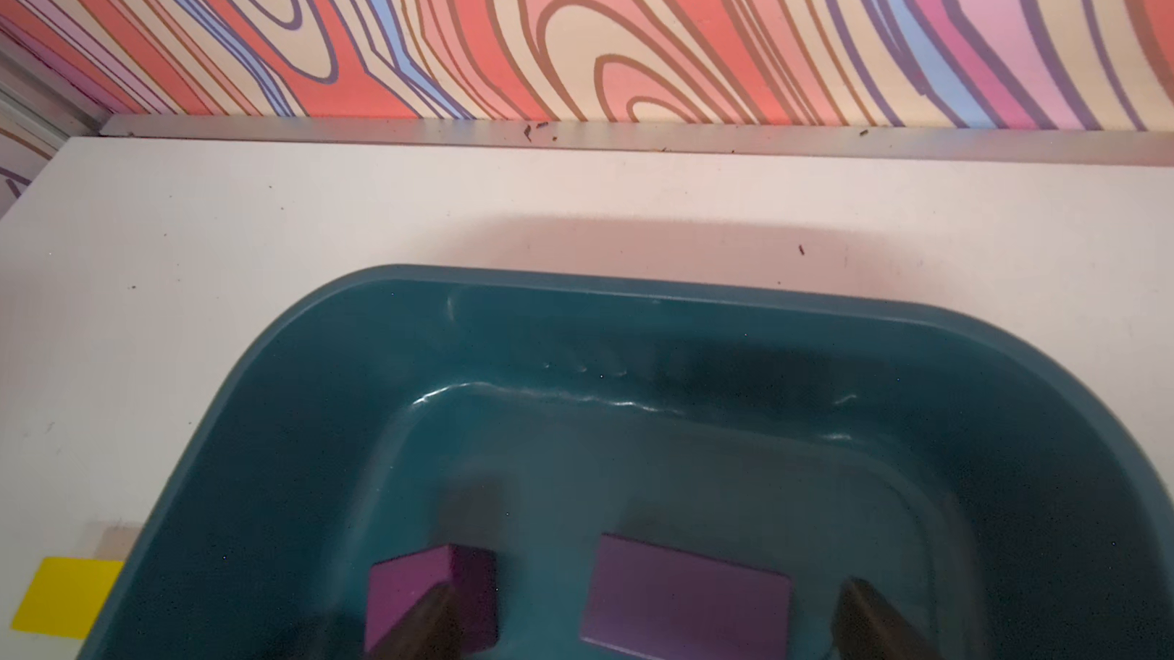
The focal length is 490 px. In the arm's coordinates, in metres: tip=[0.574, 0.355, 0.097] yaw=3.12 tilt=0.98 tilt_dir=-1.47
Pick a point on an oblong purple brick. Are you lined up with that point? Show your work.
Oblong purple brick: pixel (685, 613)
Going straight down, the gripper lands at: (682, 615)
Offset right in the picture ≈ 0.001 m
Offset up in the picture ≈ 0.000 m
Picture right, in the arm's axes = (cos(yaw), sin(yaw)) = (cos(3.12), sin(3.12)) = (-1.000, 0.022)
Picture up, in the arm's axes = (-sin(yaw), cos(yaw)) = (-0.022, -1.000)
Move = offset right * picture right + offset up * picture up = 0.001 * (-1.000, 0.022) + 0.000 * (-0.022, -1.000) = (-0.001, 0.000) m
Target = tip + move = (0.574, 0.355) + (-0.001, 0.000) = (0.573, 0.355) m
Length of the move = sqrt((-0.001)^2 + 0.000^2) = 0.001 m
Lined up (within 0.02 m)? 0.001 < 0.02, so yes
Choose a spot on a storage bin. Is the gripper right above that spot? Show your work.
Storage bin: pixel (725, 320)
Going straight down, the gripper lands at: (682, 615)
Offset right in the picture ≈ 0.019 m
Offset up in the picture ≈ 0.068 m
Picture right, in the arm's axes = (cos(yaw), sin(yaw)) = (cos(3.12), sin(3.12)) = (-1.000, 0.022)
Picture up, in the arm's axes = (-sin(yaw), cos(yaw)) = (-0.022, -1.000)
Move = offset right * picture right + offset up * picture up = 0.019 * (-1.000, 0.022) + 0.068 * (-0.022, -1.000) = (-0.020, -0.068) m
Target = tip + move = (0.574, 0.355) + (-0.020, -0.068) = (0.554, 0.287) m
Length of the move = sqrt((-0.020)^2 + (-0.068)^2) = 0.071 m
Lined up (within 0.02 m)? 0.071 >= 0.02, so no
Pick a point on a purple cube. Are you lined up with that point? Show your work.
Purple cube: pixel (402, 590)
Going straight down, the gripper lands at: (682, 615)
Offset right in the picture ≈ -0.086 m
Offset up in the picture ≈ 0.006 m
Picture right, in the arm's axes = (cos(yaw), sin(yaw)) = (cos(3.12), sin(3.12)) = (-1.000, 0.022)
Picture up, in the arm's axes = (-sin(yaw), cos(yaw)) = (-0.022, -1.000)
Move = offset right * picture right + offset up * picture up = -0.086 * (-1.000, 0.022) + 0.006 * (-0.022, -1.000) = (0.086, -0.008) m
Target = tip + move = (0.574, 0.355) + (0.086, -0.008) = (0.660, 0.347) m
Length of the move = sqrt(0.086^2 + (-0.008)^2) = 0.086 m
Lined up (within 0.02 m)? 0.086 >= 0.02, so no
